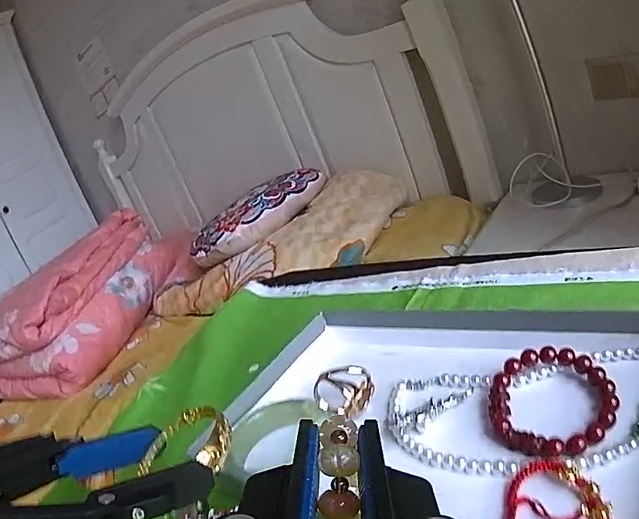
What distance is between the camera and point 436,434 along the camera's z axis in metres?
0.258

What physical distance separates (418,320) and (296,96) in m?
1.003

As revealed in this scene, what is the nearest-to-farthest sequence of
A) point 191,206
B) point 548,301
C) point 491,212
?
point 548,301, point 491,212, point 191,206

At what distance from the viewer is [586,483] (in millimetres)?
175

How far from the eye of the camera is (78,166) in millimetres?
2114

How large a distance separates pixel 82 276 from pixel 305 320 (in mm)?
871

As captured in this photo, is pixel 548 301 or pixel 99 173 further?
pixel 99 173

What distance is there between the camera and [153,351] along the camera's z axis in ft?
3.345

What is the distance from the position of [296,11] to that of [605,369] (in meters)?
1.108

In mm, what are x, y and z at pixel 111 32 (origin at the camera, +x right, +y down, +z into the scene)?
(-779, -878, 1528)

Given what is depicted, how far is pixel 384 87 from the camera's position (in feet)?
3.498

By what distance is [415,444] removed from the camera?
0.821 feet

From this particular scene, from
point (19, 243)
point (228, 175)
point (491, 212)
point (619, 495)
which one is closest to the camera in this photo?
point (619, 495)

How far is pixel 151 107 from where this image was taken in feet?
5.065

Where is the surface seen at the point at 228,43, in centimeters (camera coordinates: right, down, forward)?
(-26.0, -61.8, 123.8)

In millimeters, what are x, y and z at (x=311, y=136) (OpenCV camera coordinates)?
(-23, -333, 1252)

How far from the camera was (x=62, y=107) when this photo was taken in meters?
1.954

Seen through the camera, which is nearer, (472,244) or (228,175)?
(472,244)

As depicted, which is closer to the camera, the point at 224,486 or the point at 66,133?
the point at 224,486

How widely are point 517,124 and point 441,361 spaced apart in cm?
82.2

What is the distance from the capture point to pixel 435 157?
1.086 m

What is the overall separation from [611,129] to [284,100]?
81.9 centimetres

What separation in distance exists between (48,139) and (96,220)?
0.502m
